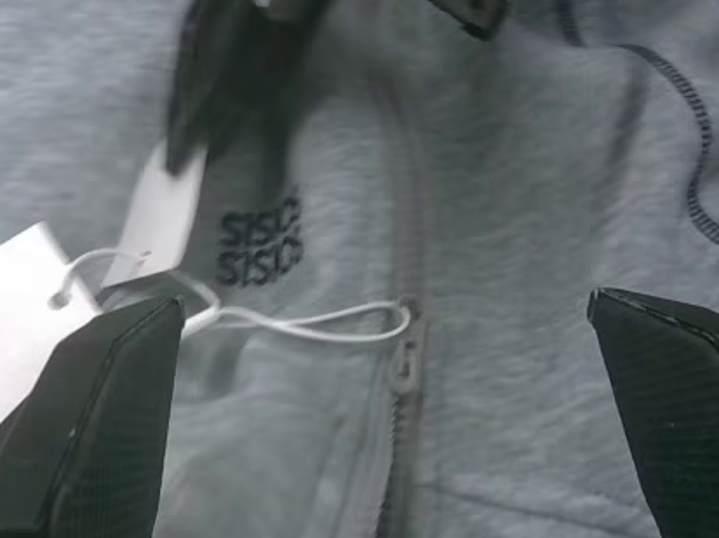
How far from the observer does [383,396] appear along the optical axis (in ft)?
0.54

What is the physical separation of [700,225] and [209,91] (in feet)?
0.48

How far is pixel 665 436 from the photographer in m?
0.09

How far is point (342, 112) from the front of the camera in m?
0.20

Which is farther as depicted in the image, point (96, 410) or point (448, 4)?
point (448, 4)

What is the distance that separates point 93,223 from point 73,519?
132mm

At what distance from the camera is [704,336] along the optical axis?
8.0 centimetres

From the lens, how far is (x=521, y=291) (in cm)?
18.8

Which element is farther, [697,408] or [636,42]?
[636,42]

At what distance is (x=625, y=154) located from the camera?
215 mm

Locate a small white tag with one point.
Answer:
(166, 206)

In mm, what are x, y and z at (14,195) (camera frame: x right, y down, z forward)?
(-95, -20, 181)

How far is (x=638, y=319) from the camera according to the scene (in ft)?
0.30

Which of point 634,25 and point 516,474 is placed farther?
point 634,25

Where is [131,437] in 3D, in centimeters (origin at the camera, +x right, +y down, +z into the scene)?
(-2.5, 1.9, 7.4)

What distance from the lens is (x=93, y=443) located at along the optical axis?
2.51 inches

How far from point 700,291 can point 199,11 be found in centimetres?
15.5

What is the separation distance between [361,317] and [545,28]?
0.14m
